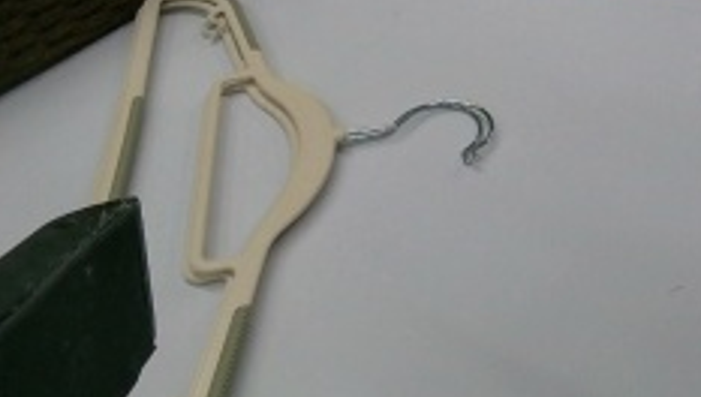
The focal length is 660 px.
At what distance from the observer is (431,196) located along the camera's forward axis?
0.30 m

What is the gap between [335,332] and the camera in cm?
26.2

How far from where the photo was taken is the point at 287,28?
448mm

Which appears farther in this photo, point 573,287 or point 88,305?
point 573,287

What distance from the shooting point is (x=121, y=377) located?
0.09m

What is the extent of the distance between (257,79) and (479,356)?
228 millimetres

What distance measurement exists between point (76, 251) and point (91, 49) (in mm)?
446

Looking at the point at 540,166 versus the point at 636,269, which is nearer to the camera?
the point at 636,269

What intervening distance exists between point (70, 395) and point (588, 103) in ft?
1.00

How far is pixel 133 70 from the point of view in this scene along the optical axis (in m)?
0.43

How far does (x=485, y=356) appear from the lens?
0.24 meters

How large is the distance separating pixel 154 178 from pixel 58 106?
0.396 ft

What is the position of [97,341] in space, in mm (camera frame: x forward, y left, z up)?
(80, 30, -17)

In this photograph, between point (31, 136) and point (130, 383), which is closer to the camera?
point (130, 383)

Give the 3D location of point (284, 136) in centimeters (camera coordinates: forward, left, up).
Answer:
(36.2, 3.6, 3.4)

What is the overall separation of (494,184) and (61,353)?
9.84 inches

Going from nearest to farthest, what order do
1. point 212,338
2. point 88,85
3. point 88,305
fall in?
point 88,305
point 212,338
point 88,85

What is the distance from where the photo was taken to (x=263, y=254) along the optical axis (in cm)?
29.5

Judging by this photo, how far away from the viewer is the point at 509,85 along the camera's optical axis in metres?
0.35

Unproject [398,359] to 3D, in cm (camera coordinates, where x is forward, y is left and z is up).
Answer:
(24.7, -1.9, -6.0)

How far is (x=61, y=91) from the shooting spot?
0.44m

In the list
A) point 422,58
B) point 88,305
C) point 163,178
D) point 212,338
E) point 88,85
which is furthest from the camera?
point 88,85

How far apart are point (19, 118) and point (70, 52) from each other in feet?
0.24
